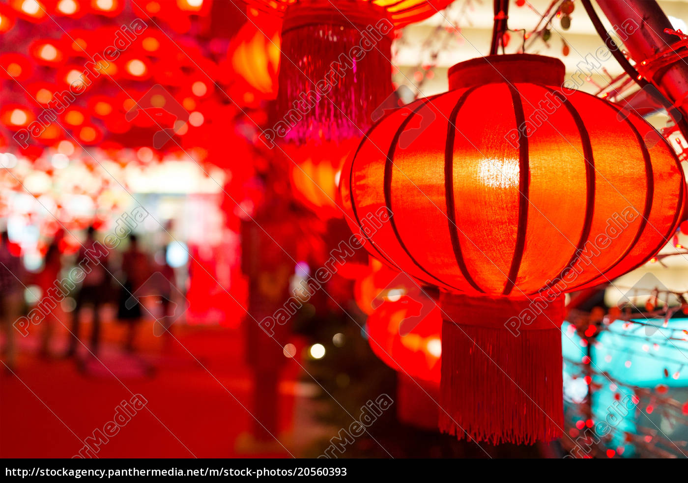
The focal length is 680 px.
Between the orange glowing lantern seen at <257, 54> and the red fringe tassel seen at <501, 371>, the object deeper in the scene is the orange glowing lantern.
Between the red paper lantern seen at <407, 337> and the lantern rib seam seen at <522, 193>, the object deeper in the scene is the red paper lantern.
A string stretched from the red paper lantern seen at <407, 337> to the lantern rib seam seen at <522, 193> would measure 560 mm.
